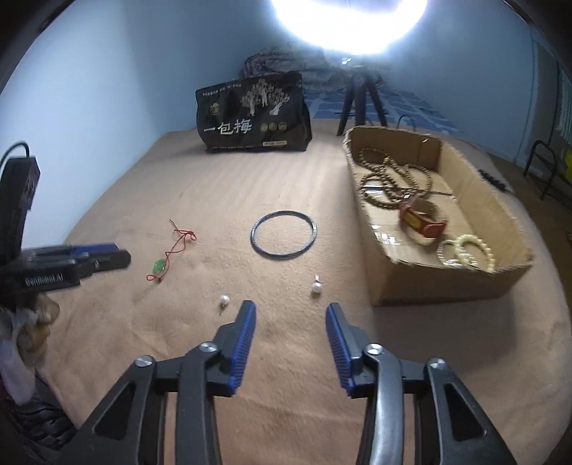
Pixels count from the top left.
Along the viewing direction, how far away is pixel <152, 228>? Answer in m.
0.284 m.
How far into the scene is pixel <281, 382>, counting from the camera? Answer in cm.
14.4 cm.
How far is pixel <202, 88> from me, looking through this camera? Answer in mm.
347 mm.
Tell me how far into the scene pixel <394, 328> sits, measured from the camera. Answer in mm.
158 mm.
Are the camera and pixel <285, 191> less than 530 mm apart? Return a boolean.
True
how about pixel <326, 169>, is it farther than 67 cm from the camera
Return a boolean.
False
